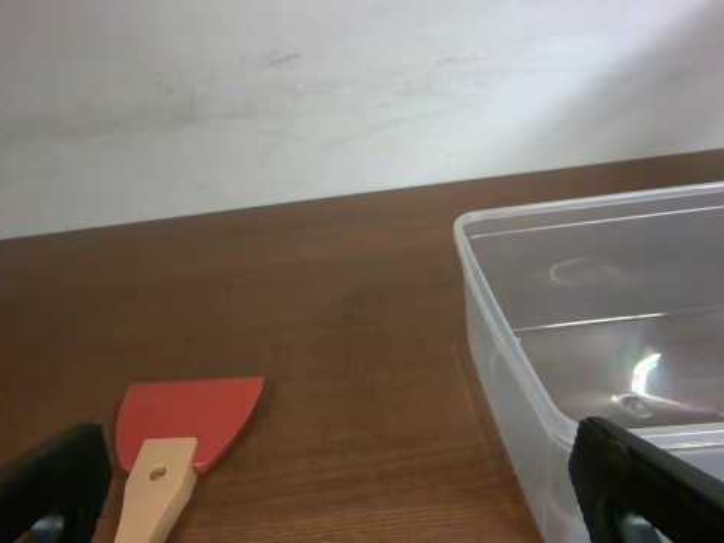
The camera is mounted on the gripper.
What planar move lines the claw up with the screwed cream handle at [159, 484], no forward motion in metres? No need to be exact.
left by 0.10, down by 0.15

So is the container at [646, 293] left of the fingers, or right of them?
right

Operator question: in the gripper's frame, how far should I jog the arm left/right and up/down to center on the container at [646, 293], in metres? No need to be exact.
right by 0.22, down by 0.10

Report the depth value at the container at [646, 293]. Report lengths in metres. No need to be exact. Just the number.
0.35

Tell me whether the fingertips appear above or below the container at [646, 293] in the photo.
below

